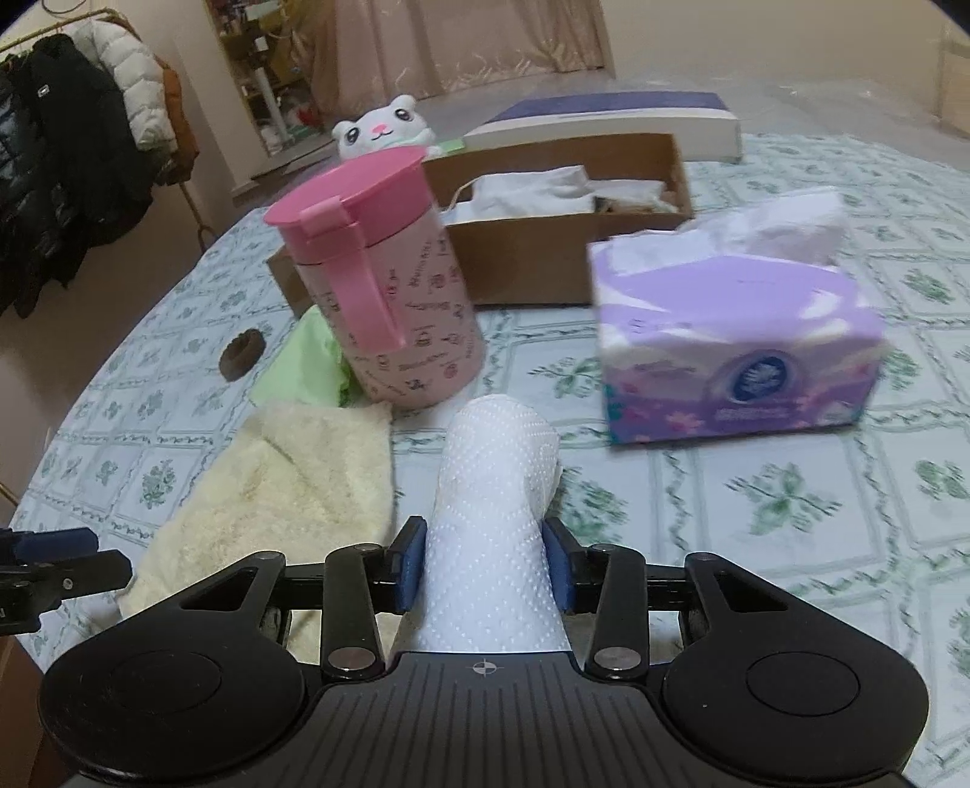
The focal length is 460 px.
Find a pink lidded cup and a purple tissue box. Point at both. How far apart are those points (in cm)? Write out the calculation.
Pink lidded cup: pixel (388, 291), depth ≈ 21.6 cm
Purple tissue box: pixel (734, 340), depth ≈ 15.6 cm
Offset in the image plane ≈ 14.8 cm
Depth offset = 21.6 − 15.6 = 6.0 cm
Total distance = √(offset in the image plane² + depth offset²) = √(14.8² + 6.0²) = 16.0 cm
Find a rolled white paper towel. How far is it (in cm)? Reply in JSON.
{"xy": [495, 479], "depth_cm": 13.6}
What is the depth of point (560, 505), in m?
0.198
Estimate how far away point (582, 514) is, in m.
0.192
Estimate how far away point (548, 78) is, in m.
1.376
